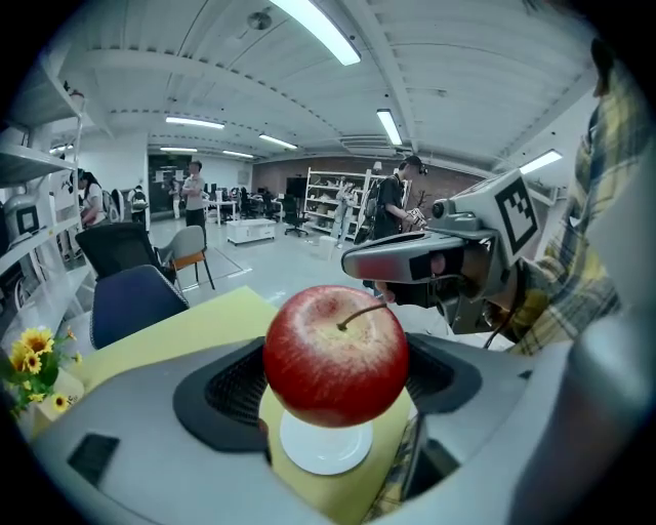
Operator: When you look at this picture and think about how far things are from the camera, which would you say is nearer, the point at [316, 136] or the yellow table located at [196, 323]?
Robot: The yellow table located at [196, 323]
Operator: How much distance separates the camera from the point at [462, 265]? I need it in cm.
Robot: 10.9 centimetres
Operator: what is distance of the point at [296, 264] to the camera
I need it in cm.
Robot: 269.8 centimetres
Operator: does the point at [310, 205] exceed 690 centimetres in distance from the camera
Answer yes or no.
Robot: No
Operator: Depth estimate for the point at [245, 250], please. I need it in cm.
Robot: 281.9 centimetres
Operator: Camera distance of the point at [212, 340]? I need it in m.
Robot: 0.311 metres
